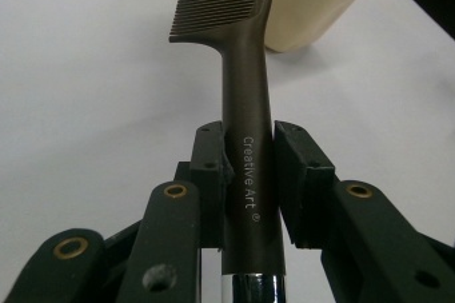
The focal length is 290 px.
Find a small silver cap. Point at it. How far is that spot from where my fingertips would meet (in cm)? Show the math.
Where the fingertips would meet: pixel (244, 148), depth: about 11.2 cm
Small silver cap: pixel (247, 287), depth: about 7.8 cm
Forward = object depth - fingertip depth = 7.8 - 11.2 = -3.4 cm
Right of the fingertips: about -0.2 cm
Down from the fingertips: about 3.7 cm
Straight-line distance = sqrt(forward^2 + right^2 + down^2) = sqrt((-3.4)^2 + (-0.2)^2 + 3.7^2) = 5.0 cm
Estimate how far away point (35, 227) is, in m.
0.123
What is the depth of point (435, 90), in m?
0.371
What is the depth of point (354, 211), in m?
0.065
